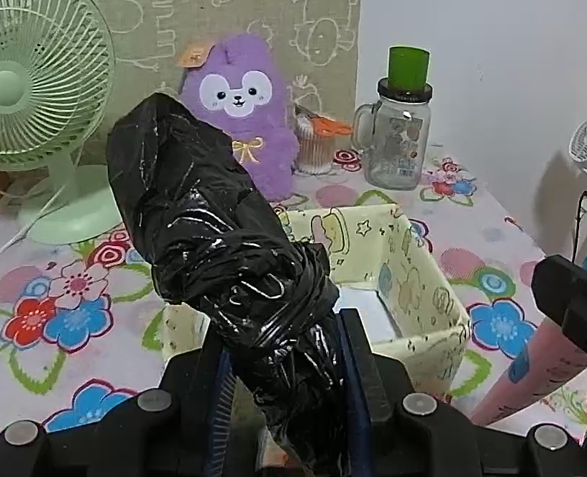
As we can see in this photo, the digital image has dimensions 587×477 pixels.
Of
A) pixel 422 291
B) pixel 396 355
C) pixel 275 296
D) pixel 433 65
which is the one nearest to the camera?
pixel 275 296

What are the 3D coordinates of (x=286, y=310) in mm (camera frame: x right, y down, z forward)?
(-1, 16, 98)

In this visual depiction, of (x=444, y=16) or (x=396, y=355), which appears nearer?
(x=396, y=355)

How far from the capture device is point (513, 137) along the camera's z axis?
2.478 ft

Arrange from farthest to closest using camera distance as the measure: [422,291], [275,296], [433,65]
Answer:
[433,65], [422,291], [275,296]

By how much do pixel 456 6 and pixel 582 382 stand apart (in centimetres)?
55.8

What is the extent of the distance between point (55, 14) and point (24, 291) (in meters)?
0.287

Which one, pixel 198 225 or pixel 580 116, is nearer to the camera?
pixel 198 225

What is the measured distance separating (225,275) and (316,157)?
21.06 inches

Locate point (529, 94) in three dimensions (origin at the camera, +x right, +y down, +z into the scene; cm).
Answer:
(44.3, -25.9, 70.8)

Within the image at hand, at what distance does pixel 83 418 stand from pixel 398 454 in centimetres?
31.6

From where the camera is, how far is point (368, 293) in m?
0.421

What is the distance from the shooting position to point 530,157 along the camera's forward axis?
0.793m

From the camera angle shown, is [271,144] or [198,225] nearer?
[198,225]

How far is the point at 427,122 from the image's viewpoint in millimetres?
549

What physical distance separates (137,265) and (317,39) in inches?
15.66

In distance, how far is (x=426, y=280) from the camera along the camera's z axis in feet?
1.063

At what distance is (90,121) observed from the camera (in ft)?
1.359

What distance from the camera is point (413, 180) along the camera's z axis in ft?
1.923

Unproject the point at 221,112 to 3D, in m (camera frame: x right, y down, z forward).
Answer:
(-0.088, -0.153, 0.519)

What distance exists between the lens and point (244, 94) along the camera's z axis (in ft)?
1.723

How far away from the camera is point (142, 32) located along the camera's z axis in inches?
20.93

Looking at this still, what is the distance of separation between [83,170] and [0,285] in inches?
9.22
